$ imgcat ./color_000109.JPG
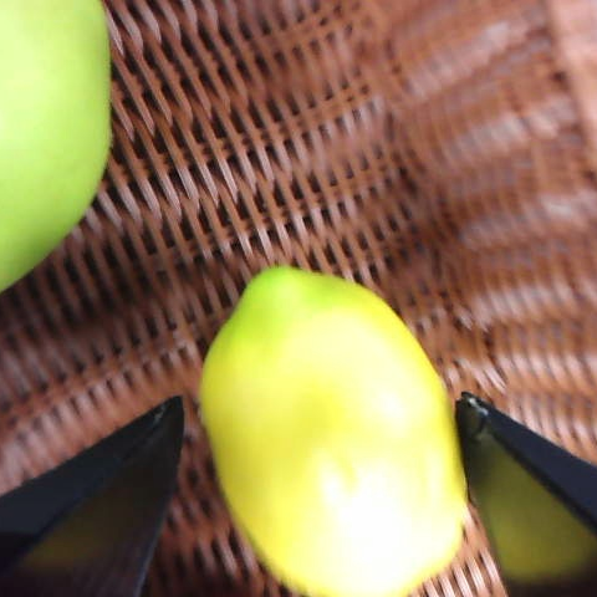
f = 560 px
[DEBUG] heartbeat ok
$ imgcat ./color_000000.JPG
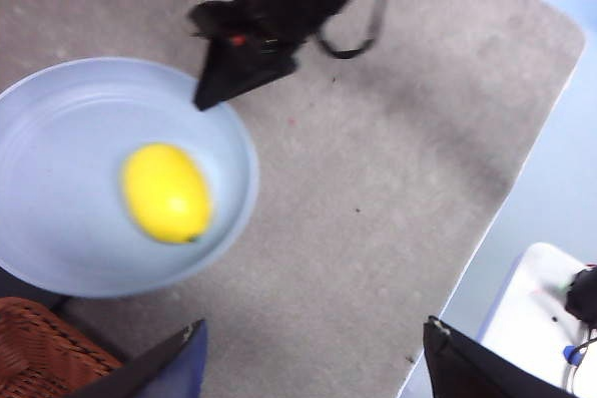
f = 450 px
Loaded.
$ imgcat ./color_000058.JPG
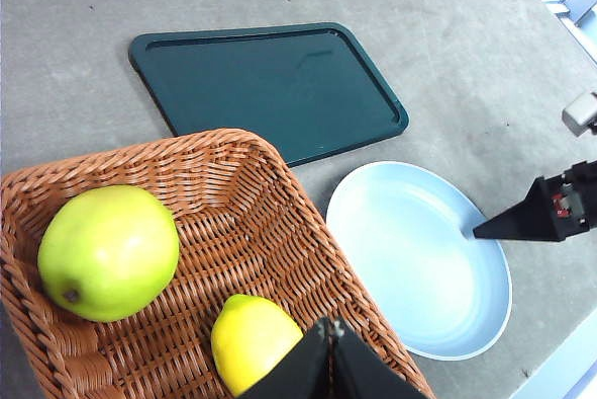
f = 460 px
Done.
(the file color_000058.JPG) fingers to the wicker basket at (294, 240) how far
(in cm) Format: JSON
{"answer_cm": 22.0}
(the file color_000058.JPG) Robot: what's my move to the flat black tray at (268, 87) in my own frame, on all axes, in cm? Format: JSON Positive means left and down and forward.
{"left_cm": 6.4, "down_cm": -5.3, "forward_cm": 37.8}
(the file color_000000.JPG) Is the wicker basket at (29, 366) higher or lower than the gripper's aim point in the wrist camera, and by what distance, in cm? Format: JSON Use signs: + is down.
{"down_cm": 14.6}
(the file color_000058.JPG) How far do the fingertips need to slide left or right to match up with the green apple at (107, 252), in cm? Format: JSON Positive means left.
{"left_cm": 12.0}
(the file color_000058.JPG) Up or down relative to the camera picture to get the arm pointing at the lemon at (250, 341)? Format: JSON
{"answer": "down"}
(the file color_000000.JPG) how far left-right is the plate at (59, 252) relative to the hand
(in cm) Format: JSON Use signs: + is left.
{"left_cm": 22.0}
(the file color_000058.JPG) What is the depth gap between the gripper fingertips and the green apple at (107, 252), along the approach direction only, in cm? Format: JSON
{"answer_cm": 11.4}
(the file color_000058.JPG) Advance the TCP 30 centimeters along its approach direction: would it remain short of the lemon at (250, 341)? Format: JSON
{"answer": false}
